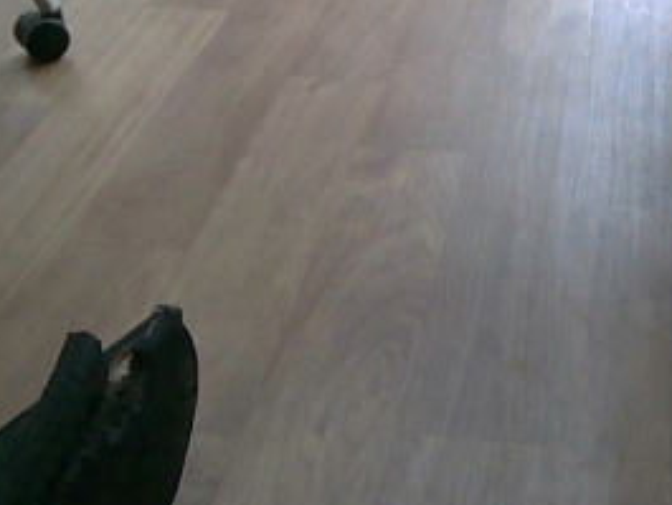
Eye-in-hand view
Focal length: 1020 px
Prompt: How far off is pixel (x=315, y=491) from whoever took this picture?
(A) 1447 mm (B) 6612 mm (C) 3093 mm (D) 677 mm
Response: D

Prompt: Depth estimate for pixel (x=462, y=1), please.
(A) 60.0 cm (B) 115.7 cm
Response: B

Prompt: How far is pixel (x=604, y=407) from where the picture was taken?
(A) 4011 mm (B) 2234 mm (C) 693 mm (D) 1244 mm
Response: C

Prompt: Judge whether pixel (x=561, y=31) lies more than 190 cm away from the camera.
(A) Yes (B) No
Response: B

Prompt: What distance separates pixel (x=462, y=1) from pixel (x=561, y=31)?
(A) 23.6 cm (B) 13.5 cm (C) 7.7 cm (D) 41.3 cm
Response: B

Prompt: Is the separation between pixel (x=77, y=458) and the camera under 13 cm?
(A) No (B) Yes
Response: B

